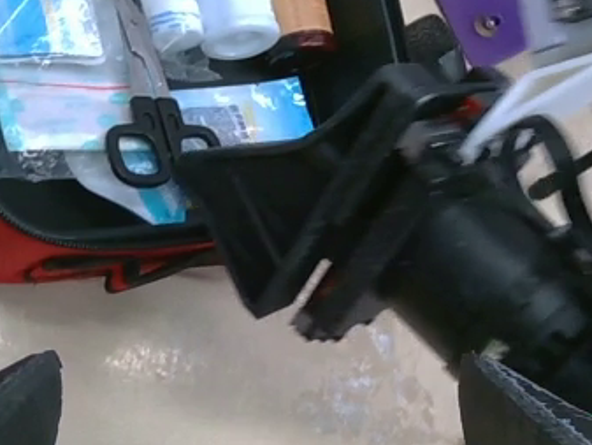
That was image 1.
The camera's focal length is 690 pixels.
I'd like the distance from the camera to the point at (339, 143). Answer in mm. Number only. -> 220
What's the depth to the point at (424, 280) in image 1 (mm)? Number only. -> 210
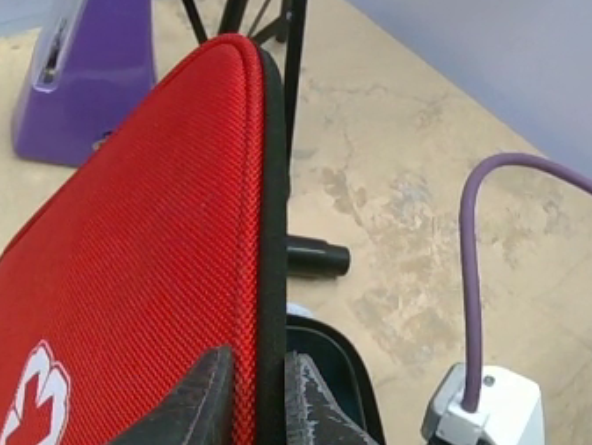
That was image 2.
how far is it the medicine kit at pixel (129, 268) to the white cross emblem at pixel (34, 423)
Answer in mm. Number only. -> 56
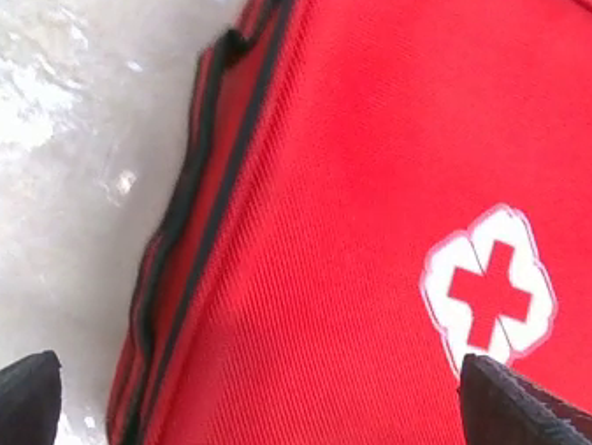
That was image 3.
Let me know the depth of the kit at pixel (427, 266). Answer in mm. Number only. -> 238
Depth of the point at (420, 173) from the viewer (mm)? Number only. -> 237
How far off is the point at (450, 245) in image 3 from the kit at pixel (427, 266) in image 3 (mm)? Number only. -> 12
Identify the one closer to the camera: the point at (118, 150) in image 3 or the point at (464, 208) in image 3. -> point at (464, 208) in image 3
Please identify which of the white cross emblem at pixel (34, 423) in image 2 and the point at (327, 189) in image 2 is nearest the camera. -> white cross emblem at pixel (34, 423) in image 2
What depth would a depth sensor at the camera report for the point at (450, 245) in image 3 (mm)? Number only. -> 241
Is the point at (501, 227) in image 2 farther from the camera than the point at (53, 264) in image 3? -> Yes
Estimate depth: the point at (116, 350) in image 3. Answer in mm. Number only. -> 293
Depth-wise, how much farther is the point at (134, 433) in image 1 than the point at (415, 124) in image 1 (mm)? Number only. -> 142
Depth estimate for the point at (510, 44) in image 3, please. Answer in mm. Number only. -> 250
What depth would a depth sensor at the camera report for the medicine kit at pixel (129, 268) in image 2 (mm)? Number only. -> 203
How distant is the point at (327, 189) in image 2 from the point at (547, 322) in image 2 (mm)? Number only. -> 237
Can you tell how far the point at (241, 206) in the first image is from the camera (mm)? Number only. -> 260
